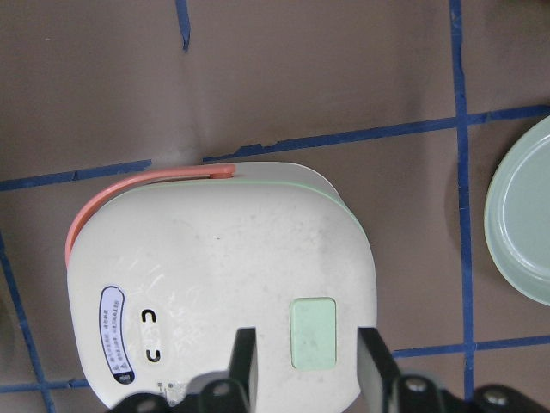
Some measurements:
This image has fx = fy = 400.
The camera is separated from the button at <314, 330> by 22 cm.
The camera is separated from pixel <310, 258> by 22 cm.
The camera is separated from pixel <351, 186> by 39 cm.
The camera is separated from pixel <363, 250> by 23 cm.
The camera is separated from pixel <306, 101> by 37 cm.
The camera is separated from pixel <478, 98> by 37 cm.
